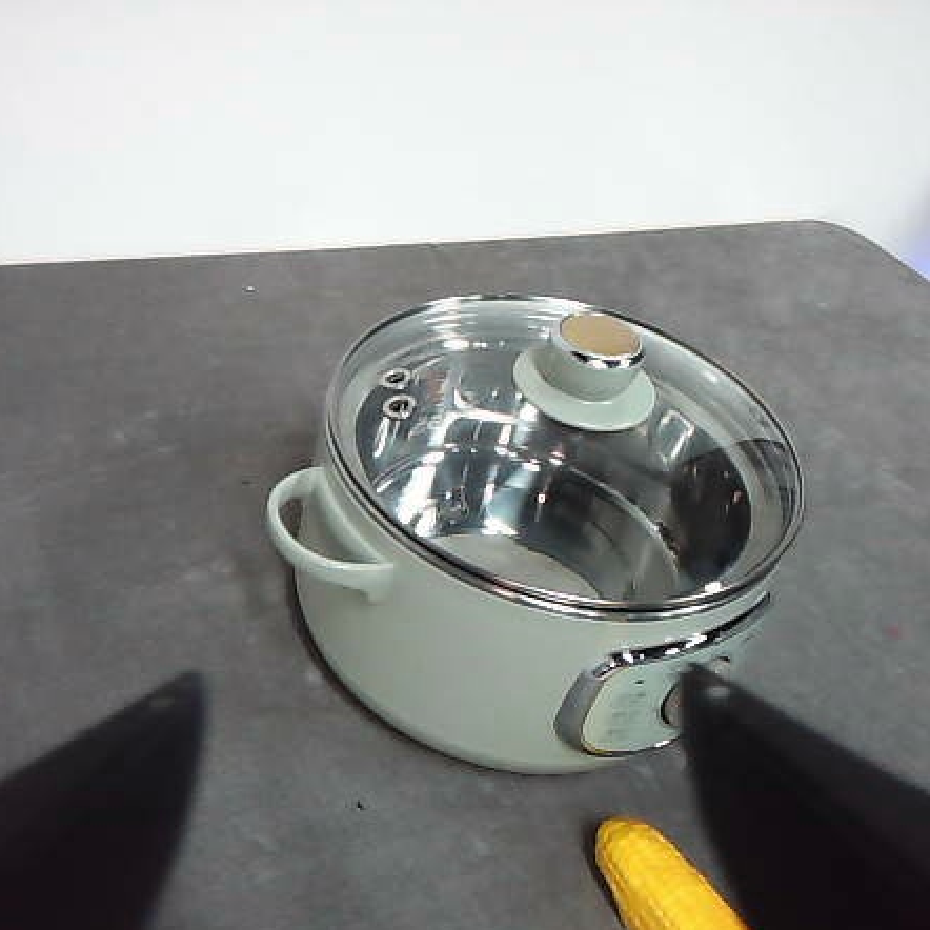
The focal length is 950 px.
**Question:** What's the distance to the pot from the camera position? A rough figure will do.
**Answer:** 0.59 m

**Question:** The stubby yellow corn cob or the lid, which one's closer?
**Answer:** the stubby yellow corn cob

